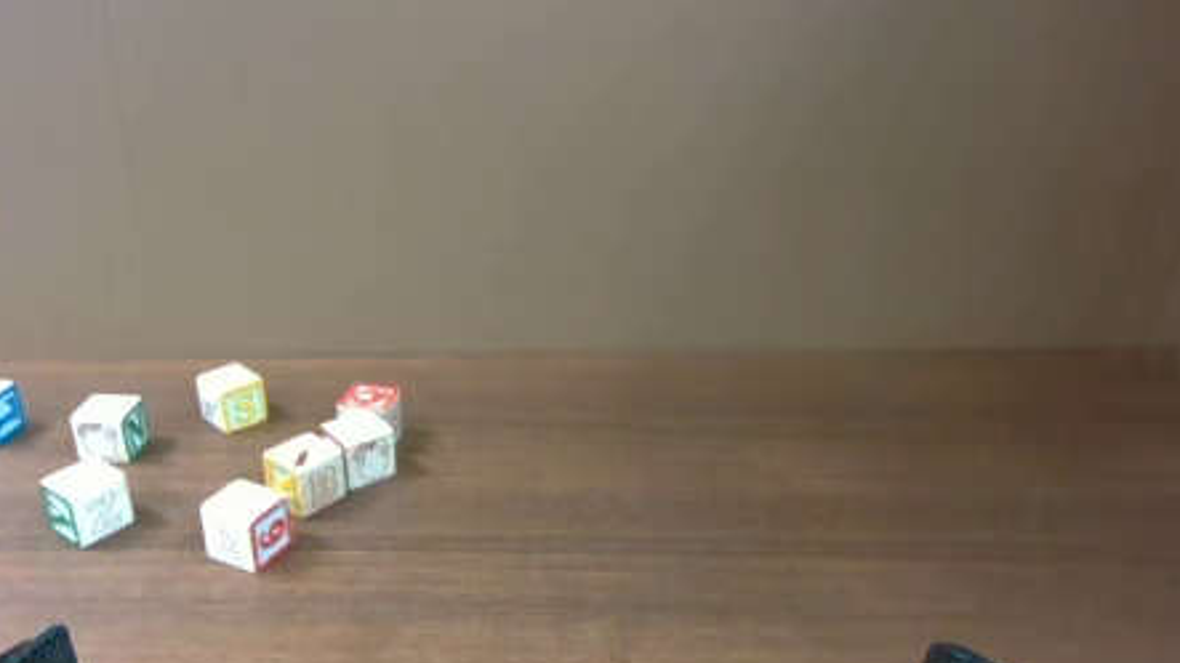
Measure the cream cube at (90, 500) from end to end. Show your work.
Real size ≈ 4.2 cm
Edges: (48, 521), (127, 482)
Size in the image = √((127 − 48)² + (521 − 482)²) = 88 px
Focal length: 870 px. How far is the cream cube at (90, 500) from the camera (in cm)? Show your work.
Distance = focal length × real size / size in the image = 870 × 4.2 / 88 = 41.5 cm
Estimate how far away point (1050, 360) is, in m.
0.631
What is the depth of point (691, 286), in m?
0.628
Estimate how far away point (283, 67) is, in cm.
55.5
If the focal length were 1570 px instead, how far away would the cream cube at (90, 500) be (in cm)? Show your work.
Distance = focal length × real size / size in the image = 1570 × 4.2 / 88 = 74.9 cm
